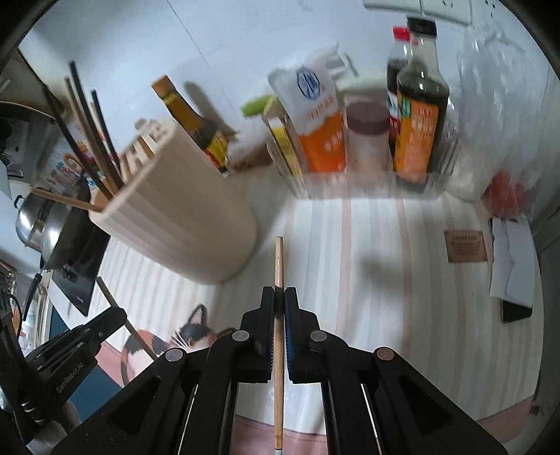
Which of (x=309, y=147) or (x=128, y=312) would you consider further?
(x=128, y=312)

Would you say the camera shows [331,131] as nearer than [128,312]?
Yes

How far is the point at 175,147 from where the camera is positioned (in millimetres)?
167

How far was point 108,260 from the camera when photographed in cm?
44.3

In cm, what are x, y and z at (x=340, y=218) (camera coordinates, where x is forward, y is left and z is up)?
(29.9, -8.4, 2.8)

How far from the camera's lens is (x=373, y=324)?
0.223 m

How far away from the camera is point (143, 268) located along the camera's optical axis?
37.8 cm

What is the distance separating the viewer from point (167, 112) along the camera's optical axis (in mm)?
354

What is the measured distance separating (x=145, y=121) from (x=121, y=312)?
37.8 cm

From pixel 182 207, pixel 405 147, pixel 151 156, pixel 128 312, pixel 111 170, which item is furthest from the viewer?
pixel 128 312

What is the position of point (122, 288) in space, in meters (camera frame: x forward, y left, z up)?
(0.377, 0.351, -0.113)

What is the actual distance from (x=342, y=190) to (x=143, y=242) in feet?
0.861

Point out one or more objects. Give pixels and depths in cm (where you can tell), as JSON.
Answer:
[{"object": "phone", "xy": [516, 310]}, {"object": "plain wooden chopstick", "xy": [279, 259], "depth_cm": 15.3}, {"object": "holder", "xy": [182, 224], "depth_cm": 20.0}]

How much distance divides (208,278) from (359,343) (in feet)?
0.704

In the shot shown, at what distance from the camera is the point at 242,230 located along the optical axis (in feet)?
0.924

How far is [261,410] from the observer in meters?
0.208

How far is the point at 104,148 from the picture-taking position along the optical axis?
0.394ft

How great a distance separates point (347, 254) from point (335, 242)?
0.97 inches
